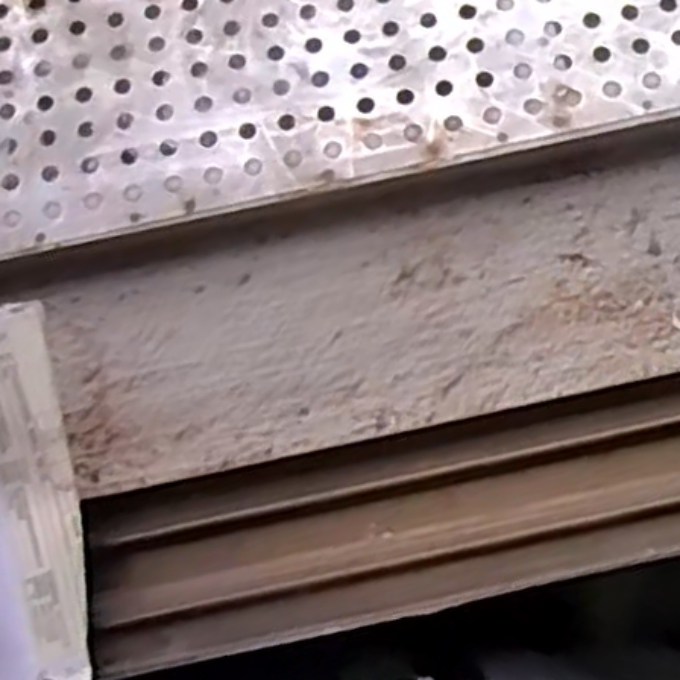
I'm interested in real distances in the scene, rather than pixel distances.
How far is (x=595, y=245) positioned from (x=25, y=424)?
0.241 m

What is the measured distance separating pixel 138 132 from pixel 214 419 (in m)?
0.130

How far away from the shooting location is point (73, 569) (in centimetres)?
39.0

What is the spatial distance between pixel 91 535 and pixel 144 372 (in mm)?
72

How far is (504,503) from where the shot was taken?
39.5cm

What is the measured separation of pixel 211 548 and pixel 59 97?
20.5cm

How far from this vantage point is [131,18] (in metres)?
0.447

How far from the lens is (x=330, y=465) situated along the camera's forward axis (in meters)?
0.406

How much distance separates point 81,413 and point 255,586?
106mm

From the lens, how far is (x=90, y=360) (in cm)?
44.2

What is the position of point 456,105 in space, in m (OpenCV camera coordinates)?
(0.051, -0.103, 0.419)

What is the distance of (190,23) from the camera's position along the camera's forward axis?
0.444 meters

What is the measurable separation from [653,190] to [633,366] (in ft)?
0.266

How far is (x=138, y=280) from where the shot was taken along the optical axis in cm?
44.4

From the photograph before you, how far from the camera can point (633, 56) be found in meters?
0.411

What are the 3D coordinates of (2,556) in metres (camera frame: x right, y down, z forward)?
(-0.120, 0.076, 0.382)

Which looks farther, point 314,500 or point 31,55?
point 31,55

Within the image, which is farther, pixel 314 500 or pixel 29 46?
pixel 29 46

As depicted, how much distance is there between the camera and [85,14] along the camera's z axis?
1.475 ft

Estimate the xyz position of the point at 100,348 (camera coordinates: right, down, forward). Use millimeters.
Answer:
(-101, 2, 442)
